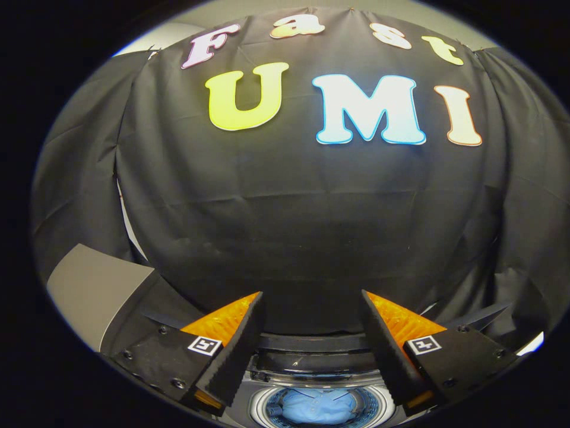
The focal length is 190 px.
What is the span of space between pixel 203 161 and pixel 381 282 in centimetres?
83.7

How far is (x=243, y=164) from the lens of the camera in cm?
59.3

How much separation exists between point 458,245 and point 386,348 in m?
0.79

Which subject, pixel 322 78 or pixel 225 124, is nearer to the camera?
pixel 322 78

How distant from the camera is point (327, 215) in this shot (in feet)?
1.93

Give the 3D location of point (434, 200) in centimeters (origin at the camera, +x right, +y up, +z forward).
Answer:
(48.0, 5.6, 47.8)

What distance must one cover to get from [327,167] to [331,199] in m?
0.11

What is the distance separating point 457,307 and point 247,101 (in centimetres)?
137.7

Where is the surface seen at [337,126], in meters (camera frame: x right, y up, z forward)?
(0.142, 0.296, 0.488)

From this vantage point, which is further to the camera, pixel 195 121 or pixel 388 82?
pixel 195 121

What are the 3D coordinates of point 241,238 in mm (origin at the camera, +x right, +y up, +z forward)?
(-161, -98, 680)

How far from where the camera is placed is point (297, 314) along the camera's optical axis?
778 mm

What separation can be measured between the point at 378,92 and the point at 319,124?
225mm

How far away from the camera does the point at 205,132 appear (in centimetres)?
57.1

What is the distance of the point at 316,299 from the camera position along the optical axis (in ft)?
2.37

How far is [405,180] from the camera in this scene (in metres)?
0.48

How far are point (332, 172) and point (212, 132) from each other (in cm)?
43.9

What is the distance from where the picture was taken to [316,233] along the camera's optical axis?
617 millimetres

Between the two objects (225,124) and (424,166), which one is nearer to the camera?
(424,166)

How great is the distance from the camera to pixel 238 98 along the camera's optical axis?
0.52 metres

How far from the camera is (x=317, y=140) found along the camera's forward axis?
520 mm
